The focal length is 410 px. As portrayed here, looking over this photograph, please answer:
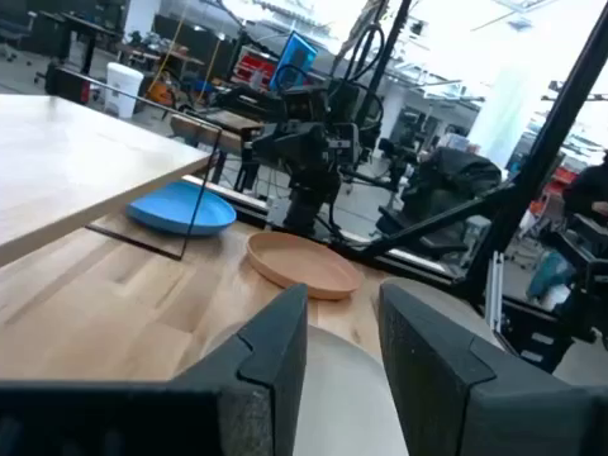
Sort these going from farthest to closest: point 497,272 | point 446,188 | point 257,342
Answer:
point 446,188, point 497,272, point 257,342

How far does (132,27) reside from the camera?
4.52m

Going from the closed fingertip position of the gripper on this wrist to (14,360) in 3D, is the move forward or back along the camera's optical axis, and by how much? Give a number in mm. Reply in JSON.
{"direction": "forward", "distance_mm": 196}

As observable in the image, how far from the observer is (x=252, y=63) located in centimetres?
336.5

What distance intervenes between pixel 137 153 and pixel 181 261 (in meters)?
0.19

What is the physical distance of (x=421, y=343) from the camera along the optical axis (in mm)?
74

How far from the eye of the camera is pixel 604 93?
3.92 meters

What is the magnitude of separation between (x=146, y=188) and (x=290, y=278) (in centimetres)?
27.8

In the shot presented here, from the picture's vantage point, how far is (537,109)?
439.9 cm

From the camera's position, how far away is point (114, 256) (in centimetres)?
49.5

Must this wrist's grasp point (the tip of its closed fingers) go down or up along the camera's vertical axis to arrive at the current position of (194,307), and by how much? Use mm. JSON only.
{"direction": "down", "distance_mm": 67}

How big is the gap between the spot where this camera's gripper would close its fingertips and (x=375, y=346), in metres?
0.43

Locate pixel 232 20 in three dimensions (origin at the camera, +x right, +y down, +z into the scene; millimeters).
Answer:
(-762, -2209, 4387)

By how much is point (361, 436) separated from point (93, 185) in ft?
0.97

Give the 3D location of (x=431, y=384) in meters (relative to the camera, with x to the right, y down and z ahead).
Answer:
(0.022, 0.027, 0.071)

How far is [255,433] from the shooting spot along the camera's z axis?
0.04 m

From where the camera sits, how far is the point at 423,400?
0.07 metres

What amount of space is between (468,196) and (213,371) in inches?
115.87

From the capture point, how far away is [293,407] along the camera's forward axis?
0.08 m

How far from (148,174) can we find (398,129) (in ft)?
15.17

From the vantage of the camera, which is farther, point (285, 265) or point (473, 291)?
point (473, 291)

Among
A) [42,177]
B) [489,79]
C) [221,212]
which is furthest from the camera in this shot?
[489,79]

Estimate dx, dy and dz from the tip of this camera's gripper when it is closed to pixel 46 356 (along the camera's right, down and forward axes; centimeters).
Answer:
(-21.3, 8.0, 21.0)

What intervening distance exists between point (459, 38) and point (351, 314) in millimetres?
4844

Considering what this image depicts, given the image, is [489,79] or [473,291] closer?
[473,291]

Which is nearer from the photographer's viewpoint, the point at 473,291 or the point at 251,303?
the point at 251,303

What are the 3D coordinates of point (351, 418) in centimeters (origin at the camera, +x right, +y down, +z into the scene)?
(4.4, 17.5, 37.3)
